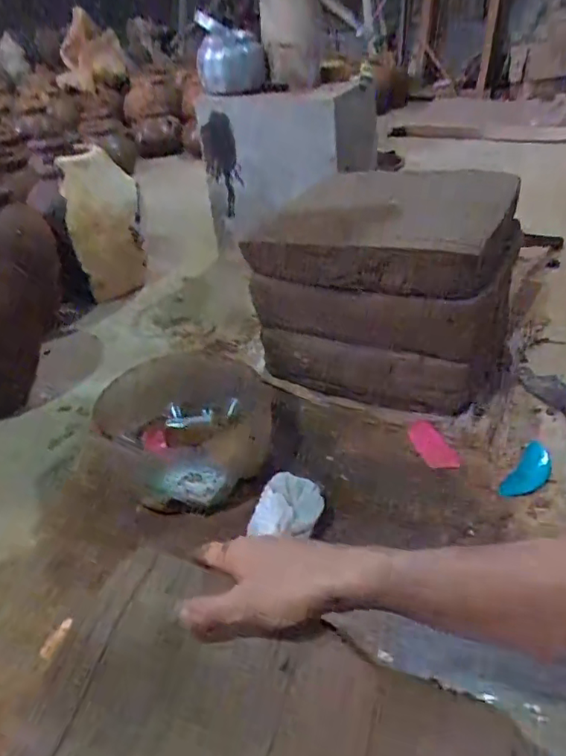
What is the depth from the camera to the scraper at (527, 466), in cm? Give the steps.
Edges: (539, 441), (502, 496)
Physical size across the view: about 9.3 cm
Size in pixels = sqrt((539 - 502)^2 + (496 - 441)^2) = 66 px
Focal length: about 550 px
Depth = focal length * physical size / size in pixels = 550 * 9.3 / 66 = 77.5 cm
